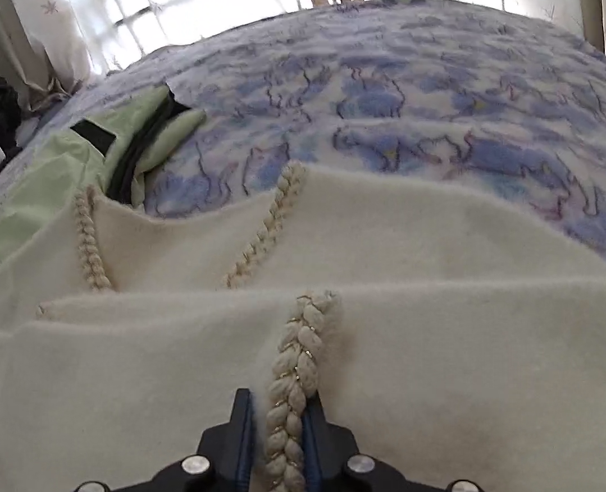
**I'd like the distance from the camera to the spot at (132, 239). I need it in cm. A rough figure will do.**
24 cm.

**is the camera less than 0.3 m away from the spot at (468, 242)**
Yes.

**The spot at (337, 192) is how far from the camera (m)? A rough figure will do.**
0.22 m.

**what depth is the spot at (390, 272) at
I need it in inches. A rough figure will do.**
7 in.

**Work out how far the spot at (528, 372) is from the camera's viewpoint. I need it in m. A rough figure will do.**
0.12 m.

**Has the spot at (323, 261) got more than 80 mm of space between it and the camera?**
Yes.

